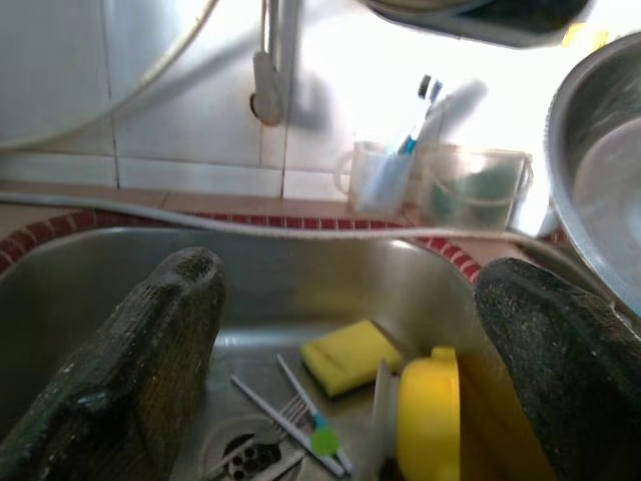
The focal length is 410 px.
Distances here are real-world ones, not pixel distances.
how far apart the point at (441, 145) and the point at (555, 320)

38.5 centimetres

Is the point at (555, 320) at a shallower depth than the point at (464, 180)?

yes

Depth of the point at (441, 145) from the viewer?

43.1 centimetres

